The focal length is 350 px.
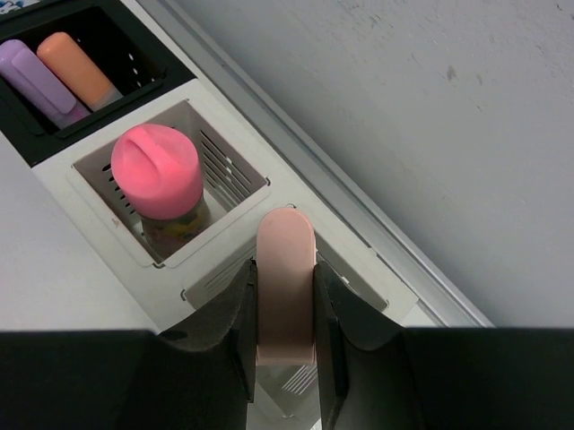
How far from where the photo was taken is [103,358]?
0.106ft

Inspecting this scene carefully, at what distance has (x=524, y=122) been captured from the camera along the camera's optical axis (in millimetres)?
243

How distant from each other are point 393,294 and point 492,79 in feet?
0.56

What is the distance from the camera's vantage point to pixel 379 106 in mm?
328

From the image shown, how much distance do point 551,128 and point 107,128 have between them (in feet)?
0.91

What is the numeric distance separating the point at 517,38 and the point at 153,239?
25.9 centimetres

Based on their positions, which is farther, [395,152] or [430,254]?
[430,254]

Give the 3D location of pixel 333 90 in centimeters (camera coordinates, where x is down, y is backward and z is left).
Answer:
(-13.3, -36.0, -4.1)

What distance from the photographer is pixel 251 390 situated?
10.7 cm

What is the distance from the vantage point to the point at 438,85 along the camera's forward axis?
0.900ft

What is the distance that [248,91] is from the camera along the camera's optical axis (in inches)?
16.41

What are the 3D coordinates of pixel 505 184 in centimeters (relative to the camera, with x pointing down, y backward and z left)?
(-2.8, -28.0, -16.9)

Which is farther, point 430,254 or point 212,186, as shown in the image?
point 430,254

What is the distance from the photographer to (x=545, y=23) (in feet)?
0.67

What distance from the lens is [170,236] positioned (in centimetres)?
20.8

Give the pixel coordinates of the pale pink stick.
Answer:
(286,238)

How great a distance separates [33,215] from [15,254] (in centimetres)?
3.5

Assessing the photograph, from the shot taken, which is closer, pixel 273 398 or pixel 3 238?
pixel 273 398

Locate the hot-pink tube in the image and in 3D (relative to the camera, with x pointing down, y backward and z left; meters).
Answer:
(156,170), at (-0.023, -0.163, 0.064)

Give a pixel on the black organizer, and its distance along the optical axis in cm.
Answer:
[116, 67], 26.5 cm

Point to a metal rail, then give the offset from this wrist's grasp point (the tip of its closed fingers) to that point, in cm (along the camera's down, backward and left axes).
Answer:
(359, 207), offset (-3.4, -23.2, -7.3)
